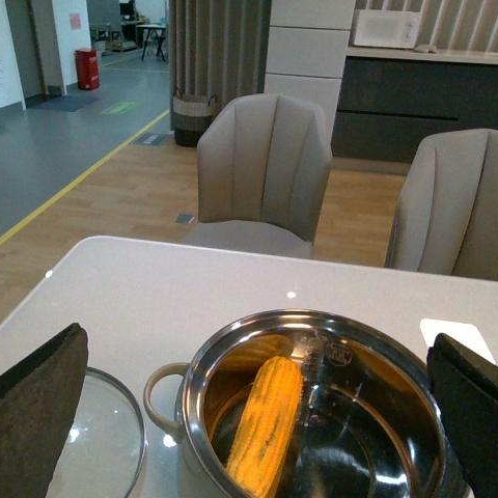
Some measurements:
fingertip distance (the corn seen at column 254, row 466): 0.28 metres
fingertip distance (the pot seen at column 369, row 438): 0.39 metres
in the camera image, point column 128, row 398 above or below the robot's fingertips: below
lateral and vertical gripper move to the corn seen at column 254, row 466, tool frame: right by 0.02 metres, down by 0.25 metres
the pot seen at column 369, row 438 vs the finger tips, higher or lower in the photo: lower
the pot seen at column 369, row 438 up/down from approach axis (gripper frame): down by 0.30 metres
